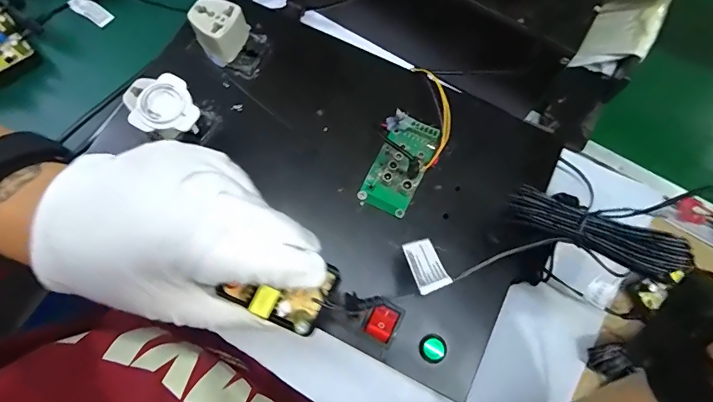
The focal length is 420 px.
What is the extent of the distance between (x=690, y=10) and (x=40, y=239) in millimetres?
623

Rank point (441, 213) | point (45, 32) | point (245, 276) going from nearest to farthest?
point (245, 276) < point (441, 213) < point (45, 32)

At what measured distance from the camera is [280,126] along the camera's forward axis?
0.351m

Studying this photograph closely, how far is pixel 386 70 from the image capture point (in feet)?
1.180

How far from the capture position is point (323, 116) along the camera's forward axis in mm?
355

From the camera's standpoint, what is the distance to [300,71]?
0.369m

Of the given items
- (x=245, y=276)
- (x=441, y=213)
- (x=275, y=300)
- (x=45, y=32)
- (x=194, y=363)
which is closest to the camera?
(x=245, y=276)

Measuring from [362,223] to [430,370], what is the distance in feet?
0.387

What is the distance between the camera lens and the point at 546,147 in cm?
35.1

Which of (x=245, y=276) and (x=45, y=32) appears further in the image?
(x=45, y=32)

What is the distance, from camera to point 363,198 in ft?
1.081

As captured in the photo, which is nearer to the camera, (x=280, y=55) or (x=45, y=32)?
(x=280, y=55)

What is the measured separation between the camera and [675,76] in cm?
46.5

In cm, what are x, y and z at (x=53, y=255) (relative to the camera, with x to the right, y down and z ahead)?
(-13.4, 2.4, 18.4)

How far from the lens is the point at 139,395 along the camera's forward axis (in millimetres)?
253

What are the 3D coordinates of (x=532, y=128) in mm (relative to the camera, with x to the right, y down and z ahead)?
(150, -61, 356)

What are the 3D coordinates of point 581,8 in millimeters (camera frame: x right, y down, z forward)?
(176, -150, 326)

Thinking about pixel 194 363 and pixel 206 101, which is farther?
pixel 206 101

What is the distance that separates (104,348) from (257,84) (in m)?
0.231

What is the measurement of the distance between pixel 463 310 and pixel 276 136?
20.1 centimetres

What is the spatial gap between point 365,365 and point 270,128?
218mm

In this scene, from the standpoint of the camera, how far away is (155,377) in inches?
10.61

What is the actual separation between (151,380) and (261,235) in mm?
147
